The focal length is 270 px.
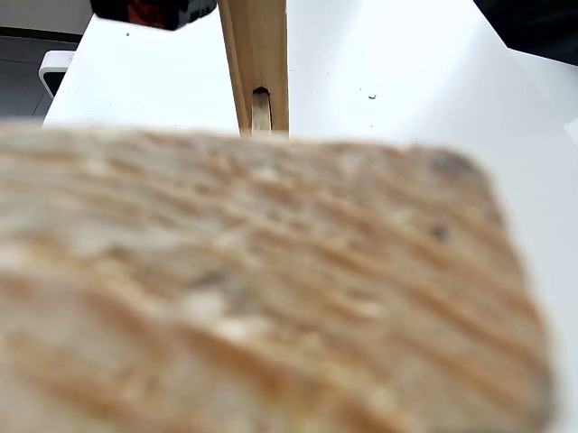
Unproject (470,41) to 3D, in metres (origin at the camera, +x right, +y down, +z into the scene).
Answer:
(0.378, -0.380, 0.541)

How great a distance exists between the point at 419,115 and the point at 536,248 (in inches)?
9.21

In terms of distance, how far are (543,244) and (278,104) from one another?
391 millimetres

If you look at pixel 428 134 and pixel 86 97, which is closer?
pixel 86 97

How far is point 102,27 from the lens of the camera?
381 mm

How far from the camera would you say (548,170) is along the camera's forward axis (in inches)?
15.92

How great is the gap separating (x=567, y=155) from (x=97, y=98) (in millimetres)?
681

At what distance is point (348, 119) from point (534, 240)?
0.918 ft

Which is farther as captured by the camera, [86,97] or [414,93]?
[414,93]

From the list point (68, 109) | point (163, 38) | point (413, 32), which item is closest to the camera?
point (68, 109)

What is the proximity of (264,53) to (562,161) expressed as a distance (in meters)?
0.54

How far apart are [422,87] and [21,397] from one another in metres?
0.56

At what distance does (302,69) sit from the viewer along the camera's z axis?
41.6 cm

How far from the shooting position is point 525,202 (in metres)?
0.36

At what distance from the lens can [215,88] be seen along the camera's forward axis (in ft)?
1.20

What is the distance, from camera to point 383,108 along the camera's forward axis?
0.41m

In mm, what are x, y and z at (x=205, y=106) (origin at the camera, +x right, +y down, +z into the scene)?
(-94, -160, 348)

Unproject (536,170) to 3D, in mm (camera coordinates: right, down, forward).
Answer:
(374, -93, 399)

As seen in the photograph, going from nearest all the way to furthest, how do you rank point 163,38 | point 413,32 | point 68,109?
1. point 68,109
2. point 163,38
3. point 413,32

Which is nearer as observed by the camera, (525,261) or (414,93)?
(525,261)

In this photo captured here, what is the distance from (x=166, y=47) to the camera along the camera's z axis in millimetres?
385

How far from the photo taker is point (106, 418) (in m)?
0.11

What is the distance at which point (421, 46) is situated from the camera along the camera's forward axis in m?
0.50
